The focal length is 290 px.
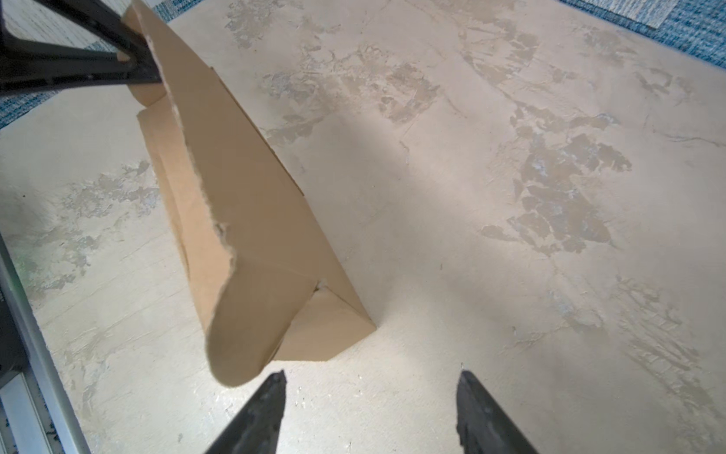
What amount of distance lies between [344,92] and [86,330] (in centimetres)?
36.4

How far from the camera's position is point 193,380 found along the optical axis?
26.2 centimetres

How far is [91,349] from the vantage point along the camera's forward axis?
28.2cm

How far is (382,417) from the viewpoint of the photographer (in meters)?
0.23

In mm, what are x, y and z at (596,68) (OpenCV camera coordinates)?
(285, -181, 349)

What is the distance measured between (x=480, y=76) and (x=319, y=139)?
21.5cm

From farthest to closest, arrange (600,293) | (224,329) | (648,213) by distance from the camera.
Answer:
1. (648,213)
2. (600,293)
3. (224,329)

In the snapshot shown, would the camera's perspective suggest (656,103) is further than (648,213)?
Yes

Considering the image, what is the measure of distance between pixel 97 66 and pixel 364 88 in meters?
0.28

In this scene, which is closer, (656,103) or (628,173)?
(628,173)

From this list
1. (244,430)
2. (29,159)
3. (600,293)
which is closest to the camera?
(244,430)

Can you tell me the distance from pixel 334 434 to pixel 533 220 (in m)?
0.25

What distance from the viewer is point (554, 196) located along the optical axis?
29.1 cm

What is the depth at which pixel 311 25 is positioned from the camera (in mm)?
437

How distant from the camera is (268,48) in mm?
427

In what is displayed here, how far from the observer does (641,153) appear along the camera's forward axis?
0.30 meters

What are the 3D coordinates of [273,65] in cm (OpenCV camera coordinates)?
(-12.4, -21.1, 41.1)

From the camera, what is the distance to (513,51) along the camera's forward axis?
37.3cm

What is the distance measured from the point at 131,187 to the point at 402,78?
35.2 cm

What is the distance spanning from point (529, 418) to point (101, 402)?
1.179ft

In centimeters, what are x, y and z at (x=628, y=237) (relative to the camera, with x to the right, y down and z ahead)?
(24.8, 0.9, 26.7)

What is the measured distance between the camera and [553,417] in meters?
0.22

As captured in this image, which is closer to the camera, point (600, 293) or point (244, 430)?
point (244, 430)
